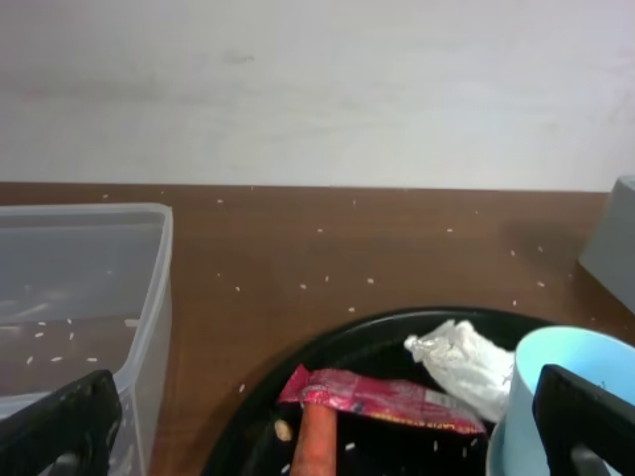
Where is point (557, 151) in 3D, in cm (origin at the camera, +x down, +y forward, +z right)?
(-13.1, 63.5, 36.3)

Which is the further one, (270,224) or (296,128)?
(296,128)

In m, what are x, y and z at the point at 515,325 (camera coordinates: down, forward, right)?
(0.074, 0.352, 0.165)

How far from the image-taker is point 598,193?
66.6 centimetres

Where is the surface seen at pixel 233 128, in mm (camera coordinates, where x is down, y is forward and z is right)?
(-147, 584, -113)

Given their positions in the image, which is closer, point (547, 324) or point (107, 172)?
point (547, 324)

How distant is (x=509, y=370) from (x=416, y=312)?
8.4cm

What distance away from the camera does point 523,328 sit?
0.350m

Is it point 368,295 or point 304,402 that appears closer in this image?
point 304,402

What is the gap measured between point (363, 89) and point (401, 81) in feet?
0.172

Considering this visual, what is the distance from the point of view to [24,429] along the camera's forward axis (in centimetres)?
6.8

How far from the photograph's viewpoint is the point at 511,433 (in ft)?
0.727

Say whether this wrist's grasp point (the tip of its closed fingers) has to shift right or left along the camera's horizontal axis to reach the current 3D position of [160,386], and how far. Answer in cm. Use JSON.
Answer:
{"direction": "left", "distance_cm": 10.6}

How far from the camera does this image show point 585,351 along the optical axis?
23.0cm

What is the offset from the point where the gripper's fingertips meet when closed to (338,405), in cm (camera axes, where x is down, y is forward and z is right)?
(6.7, 16.4, 1.0)

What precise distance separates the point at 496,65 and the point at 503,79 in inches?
0.91

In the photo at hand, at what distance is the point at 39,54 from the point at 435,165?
21.07 inches

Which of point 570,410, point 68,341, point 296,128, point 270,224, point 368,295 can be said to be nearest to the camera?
point 570,410

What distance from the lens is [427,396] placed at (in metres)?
0.269

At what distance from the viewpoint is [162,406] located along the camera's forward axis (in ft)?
0.954

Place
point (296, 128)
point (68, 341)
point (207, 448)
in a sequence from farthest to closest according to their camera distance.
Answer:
point (296, 128), point (68, 341), point (207, 448)

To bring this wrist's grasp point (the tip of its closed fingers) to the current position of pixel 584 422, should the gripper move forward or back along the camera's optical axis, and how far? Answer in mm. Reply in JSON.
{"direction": "back", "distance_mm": 19}

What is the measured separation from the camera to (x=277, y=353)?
13.34 inches

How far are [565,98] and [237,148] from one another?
47.0 cm

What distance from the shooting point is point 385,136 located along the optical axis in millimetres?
605

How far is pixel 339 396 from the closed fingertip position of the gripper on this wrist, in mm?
180

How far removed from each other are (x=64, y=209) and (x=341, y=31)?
0.387 meters
